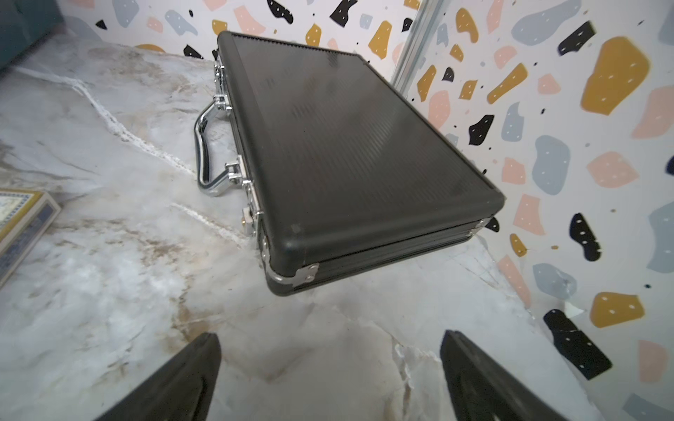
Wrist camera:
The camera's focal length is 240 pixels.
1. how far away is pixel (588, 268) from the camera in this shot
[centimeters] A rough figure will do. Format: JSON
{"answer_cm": 23}
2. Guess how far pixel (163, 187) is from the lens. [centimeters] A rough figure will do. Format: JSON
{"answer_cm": 20}
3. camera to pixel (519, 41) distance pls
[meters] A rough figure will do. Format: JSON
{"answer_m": 0.28}
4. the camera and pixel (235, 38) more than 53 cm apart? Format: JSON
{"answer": false}
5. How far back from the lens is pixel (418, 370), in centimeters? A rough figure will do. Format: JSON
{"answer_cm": 16}
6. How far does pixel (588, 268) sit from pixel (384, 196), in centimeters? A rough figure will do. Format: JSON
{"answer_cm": 23}
